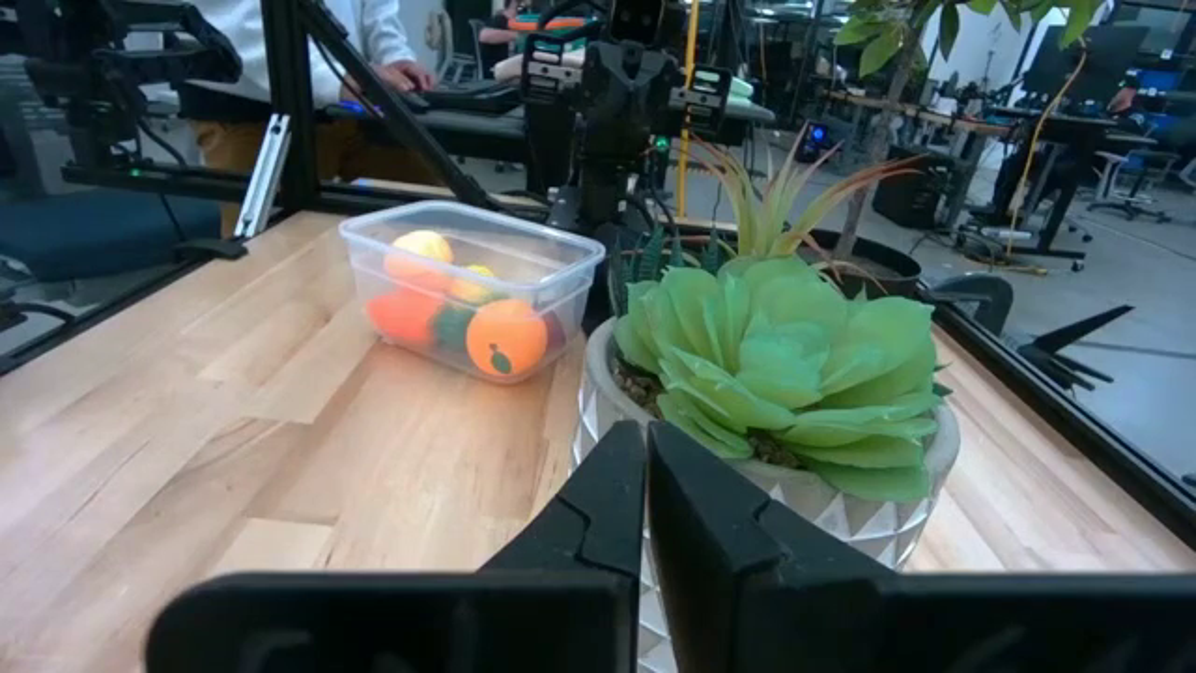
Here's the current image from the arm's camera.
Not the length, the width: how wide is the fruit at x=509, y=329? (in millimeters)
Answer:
53
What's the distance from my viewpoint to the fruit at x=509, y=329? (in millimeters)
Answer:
403
